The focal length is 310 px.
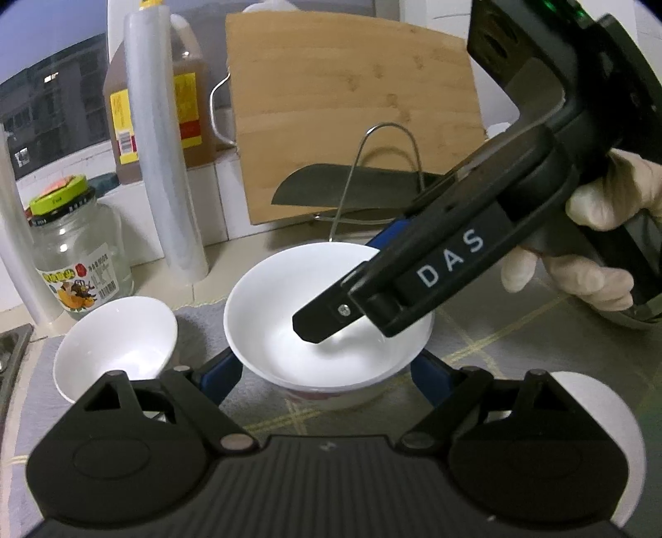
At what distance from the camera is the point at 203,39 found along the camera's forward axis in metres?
0.276

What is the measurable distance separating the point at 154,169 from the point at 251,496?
28.5 cm

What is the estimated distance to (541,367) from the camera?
0.666ft

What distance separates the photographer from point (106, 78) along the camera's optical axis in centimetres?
23.7

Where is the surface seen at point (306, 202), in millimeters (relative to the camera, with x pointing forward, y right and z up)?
(315, -22, 78)

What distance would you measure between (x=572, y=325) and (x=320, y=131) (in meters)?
0.333

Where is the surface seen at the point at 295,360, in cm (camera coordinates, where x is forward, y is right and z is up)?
(17.1, -1.8, -4.7)

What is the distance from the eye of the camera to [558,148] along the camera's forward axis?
60 mm

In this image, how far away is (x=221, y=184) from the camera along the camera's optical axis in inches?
13.91

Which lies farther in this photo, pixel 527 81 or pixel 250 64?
pixel 250 64

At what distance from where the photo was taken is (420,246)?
7.8cm

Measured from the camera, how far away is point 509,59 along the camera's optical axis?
0.292 feet

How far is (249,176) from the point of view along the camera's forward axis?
0.949 ft

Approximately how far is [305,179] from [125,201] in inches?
8.72

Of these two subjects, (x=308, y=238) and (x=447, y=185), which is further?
(x=308, y=238)

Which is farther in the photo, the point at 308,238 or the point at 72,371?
the point at 308,238

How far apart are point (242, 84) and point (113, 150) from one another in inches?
7.07
